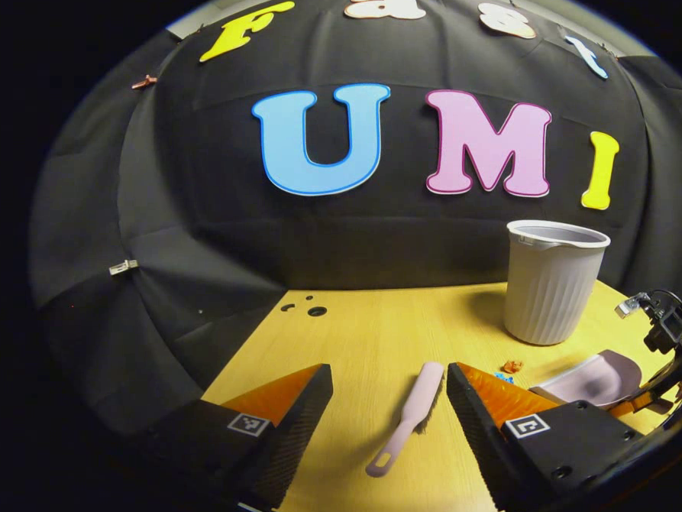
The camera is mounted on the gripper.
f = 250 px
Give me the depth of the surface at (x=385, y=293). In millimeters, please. roughly 708 millimeters
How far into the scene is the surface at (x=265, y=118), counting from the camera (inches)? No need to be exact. roughly 19 inches
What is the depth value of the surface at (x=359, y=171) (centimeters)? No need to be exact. roughly 52 centimeters
